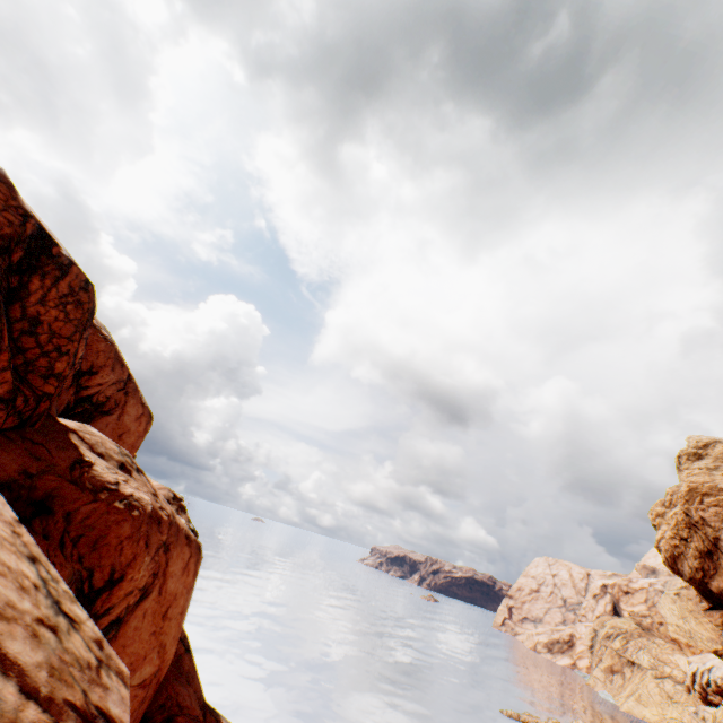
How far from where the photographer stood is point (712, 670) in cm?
6506

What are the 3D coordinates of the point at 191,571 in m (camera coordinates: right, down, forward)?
(-10.34, 12.74, 21.98)

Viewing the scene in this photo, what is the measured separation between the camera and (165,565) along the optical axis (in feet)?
60.8

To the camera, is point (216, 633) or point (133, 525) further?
point (216, 633)

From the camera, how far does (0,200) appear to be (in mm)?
10203

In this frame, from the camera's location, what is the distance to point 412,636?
7894 cm

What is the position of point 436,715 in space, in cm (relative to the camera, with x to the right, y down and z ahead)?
(905, 4268, 4356)

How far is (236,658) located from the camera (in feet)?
141

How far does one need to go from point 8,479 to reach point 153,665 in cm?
1385

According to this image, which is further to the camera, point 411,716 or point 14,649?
point 411,716

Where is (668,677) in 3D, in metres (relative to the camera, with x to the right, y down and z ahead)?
(62.04, 63.87, 73.12)

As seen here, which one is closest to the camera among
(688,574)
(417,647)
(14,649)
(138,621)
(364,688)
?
(14,649)

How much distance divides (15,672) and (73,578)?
10839 millimetres

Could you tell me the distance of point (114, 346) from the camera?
25.5m

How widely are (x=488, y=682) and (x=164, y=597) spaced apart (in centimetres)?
6912

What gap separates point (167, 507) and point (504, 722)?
56.5 metres

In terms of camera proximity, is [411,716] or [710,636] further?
[710,636]

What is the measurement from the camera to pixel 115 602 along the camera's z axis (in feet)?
42.7

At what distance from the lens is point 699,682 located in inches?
2579

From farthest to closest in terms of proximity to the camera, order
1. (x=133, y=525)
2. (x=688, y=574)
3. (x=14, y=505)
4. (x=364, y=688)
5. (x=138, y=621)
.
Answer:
1. (x=364, y=688)
2. (x=688, y=574)
3. (x=138, y=621)
4. (x=133, y=525)
5. (x=14, y=505)

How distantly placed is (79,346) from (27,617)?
13.1 m

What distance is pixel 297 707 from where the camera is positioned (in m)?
36.1

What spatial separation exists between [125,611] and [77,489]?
19.4ft
